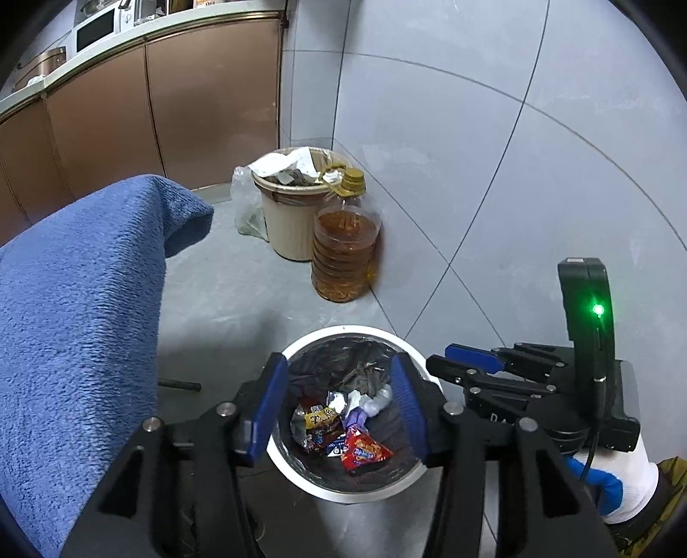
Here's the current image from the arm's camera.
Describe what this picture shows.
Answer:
A robot gripper is held above a bin containing wrappers, with a blue fuzzy cloth on the left and another full bin and a large bottle by the tiled wall.
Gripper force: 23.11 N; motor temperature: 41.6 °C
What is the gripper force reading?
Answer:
The gripper force is 23.11 N.
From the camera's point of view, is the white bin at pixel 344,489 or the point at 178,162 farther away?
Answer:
Measured from the camera, the farther of the point at 178,162 and the white bin at pixel 344,489 is the point at 178,162.
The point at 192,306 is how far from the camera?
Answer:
The point at 192,306 appears at a camera distance of 26.5 inches.
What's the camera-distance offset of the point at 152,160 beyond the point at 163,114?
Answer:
The point at 152,160 is farther from the camera than the point at 163,114 by 4.1 inches.
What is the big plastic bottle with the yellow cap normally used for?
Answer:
It is used for storing and pouring liquid.
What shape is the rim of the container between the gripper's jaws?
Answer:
Round, like a circle
